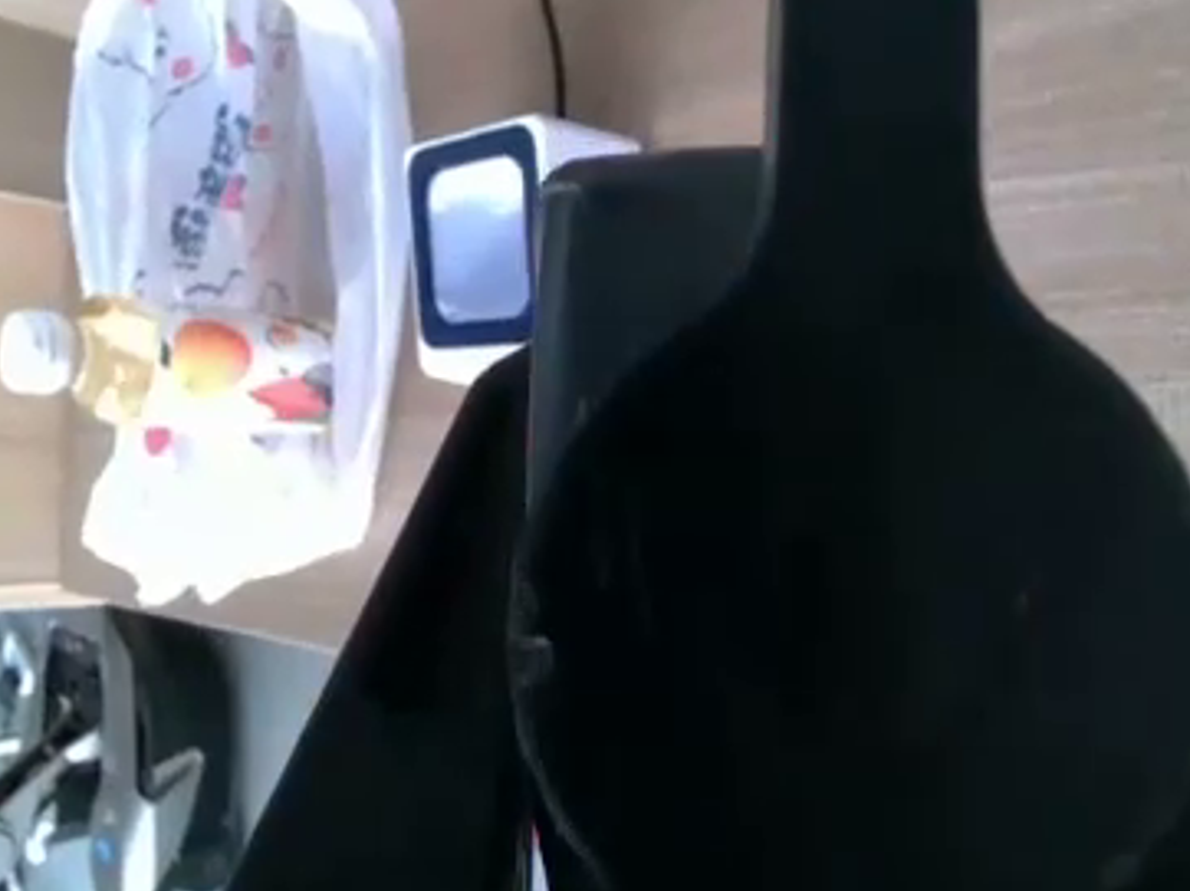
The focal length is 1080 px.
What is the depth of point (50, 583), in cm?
90.7
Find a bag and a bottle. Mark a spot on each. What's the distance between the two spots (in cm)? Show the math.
Bag: pixel (238, 116), depth ≈ 60.9 cm
Bottle: pixel (208, 373), depth ≈ 54.9 cm
Offset across the image ≈ 15.0 cm
Depth offset = 60.9 − 54.9 = 6.0 cm
Distance = √(offset across the image² + depth offset²) = √(15.0² + 6.0²) = 16.2 cm
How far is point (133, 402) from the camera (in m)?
0.530
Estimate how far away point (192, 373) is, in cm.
54.3
